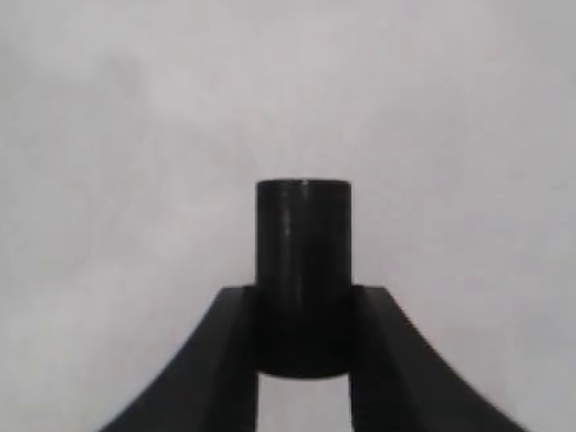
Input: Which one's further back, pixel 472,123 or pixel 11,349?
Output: pixel 472,123
